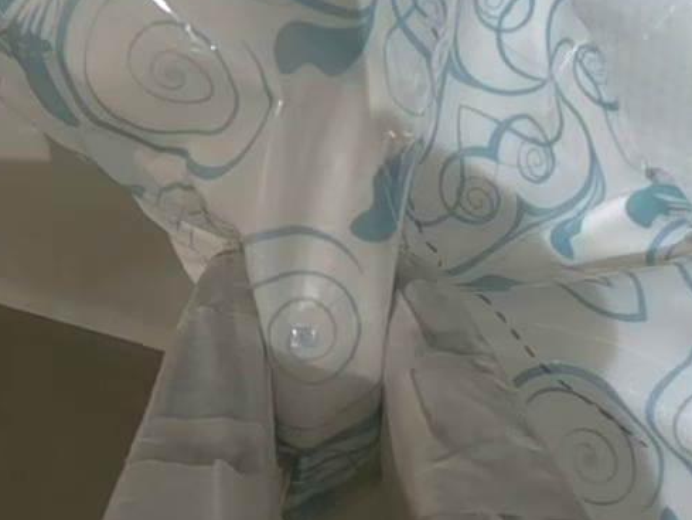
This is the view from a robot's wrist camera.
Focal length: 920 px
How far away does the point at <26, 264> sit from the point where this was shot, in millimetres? Somewhere near 312 mm.
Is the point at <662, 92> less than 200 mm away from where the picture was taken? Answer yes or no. no
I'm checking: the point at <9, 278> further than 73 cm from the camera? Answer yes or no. no
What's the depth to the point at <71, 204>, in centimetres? It's roughly 30.4 cm from the lens.
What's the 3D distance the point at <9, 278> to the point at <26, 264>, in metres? Just about 0.009 m.
